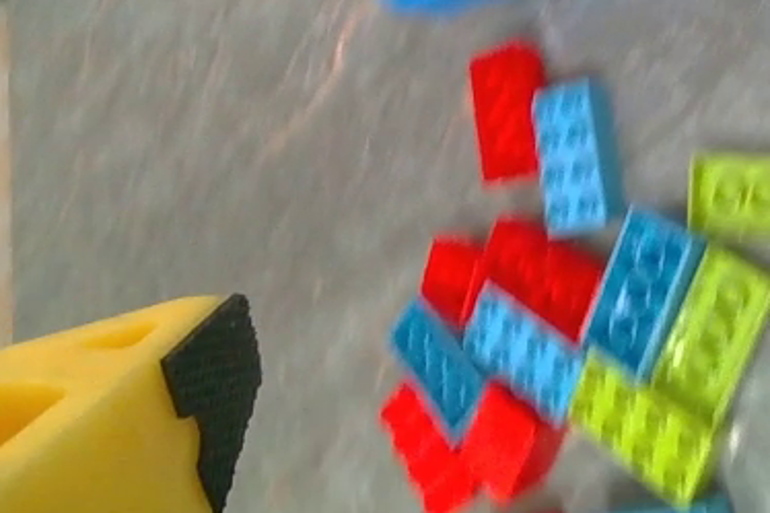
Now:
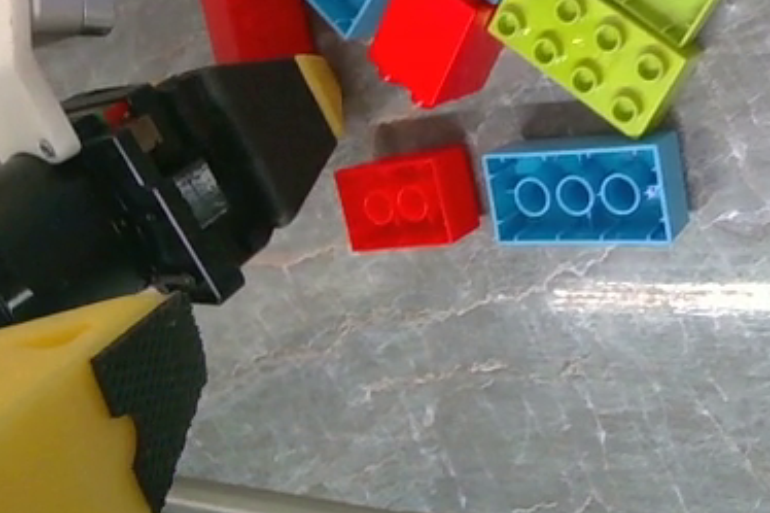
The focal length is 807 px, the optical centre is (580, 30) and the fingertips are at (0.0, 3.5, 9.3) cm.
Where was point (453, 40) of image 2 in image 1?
[521, 452]
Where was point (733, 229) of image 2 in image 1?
out of view
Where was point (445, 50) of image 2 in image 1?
[515, 460]
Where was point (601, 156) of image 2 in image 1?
out of view
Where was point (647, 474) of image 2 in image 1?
out of view
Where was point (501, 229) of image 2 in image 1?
out of view
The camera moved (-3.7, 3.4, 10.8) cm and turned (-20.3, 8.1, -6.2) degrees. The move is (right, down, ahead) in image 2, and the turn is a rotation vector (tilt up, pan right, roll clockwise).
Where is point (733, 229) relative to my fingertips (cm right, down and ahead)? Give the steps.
Same point in image 1: out of view, so can't triangulate
Estimated depth ≈ 26.2 cm
Right of the camera = (x - centre x) × depth / focal length = (733 - 580) × 26.2 / 807 = 5.0 cm
Down from the camera = (y - centre y) × depth / focal length = (229 - 30) × 26.2 / 807 = 6.5 cm
Offset = (right, down, depth) - fingertips = (5.0, 6.5, 26.2) - (0.0, 3.5, 9.3) = (5.0, 3.0, 16.9) cm
Between the fingers? no
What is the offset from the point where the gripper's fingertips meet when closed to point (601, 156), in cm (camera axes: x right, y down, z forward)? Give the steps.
Same point in image 1: out of view, so can't triangulate
Estimated depth ≈ 26.5 cm
Right of the camera = (x - centre x) × depth / focal length = (601 - 580) × 26.5 / 807 = 0.7 cm
Down from the camera = (y - centre y) × depth / focal length = (156 - 30) × 26.5 / 807 = 4.1 cm
Offset = (right, down, depth) - fingertips = (0.7, 4.1, 26.5) - (0.0, 3.5, 9.3) = (0.7, 0.6, 17.2) cm
Between the fingers? no
